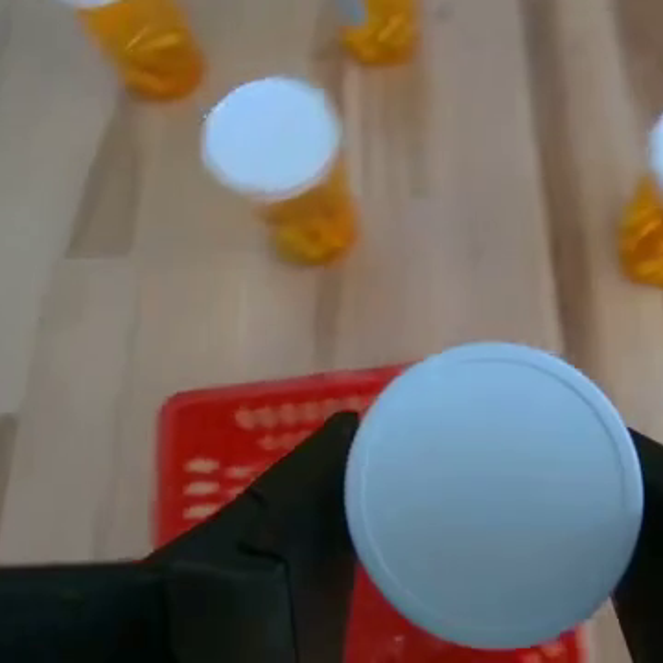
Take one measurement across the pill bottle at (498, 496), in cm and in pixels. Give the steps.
Real span ≈ 3.6 cm
Edges: (345, 496), (643, 496)
Span in the image = 643 − 345 = 298 px
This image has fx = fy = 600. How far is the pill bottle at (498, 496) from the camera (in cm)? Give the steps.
Depth = focal length × real span / span in the image = 600 × 3.6 / 298 = 7.2 cm
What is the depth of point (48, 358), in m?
0.247
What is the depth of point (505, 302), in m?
0.243
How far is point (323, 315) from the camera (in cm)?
24.6
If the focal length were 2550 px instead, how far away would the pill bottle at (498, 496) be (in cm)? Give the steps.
Depth = focal length × real span / span in the image = 2550 × 3.6 / 298 = 30.8 cm
